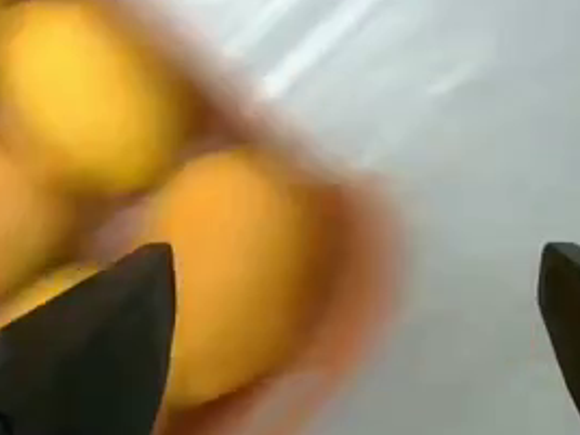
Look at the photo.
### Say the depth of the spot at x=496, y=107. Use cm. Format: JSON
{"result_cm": 26.3}

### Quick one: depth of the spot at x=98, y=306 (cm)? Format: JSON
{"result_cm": 8.4}

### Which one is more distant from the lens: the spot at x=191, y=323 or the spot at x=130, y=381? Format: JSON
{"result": "spot at x=191, y=323"}

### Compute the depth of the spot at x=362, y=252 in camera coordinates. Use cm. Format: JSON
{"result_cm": 19.8}

